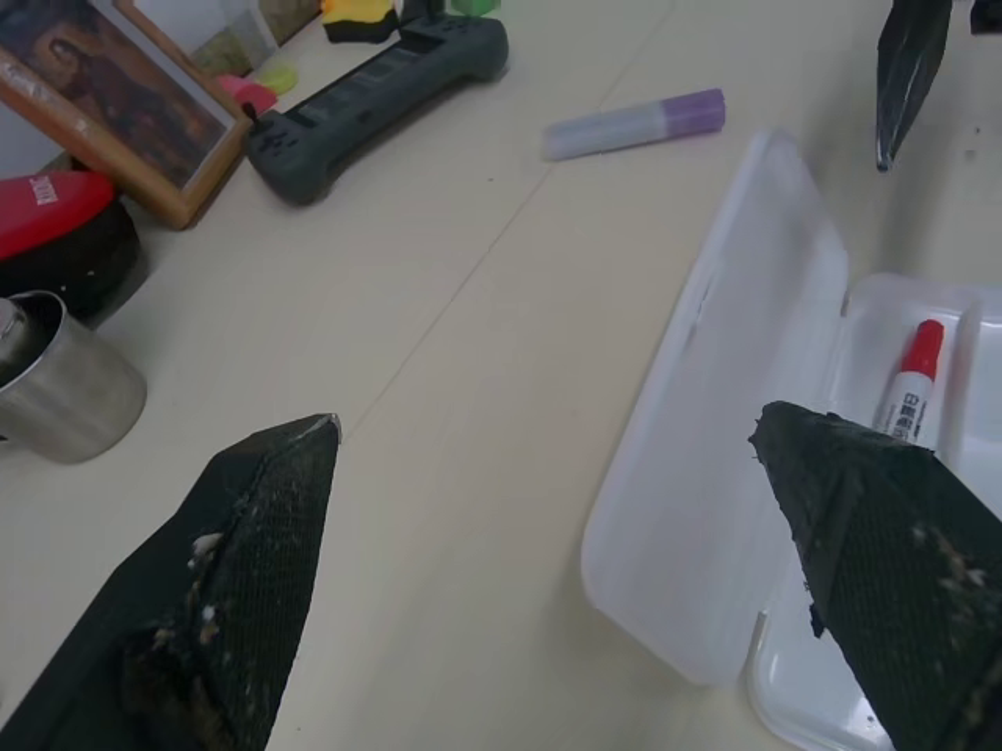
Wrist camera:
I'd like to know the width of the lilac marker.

2.6cm

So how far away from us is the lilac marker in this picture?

37.9cm

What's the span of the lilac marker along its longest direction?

11.1cm

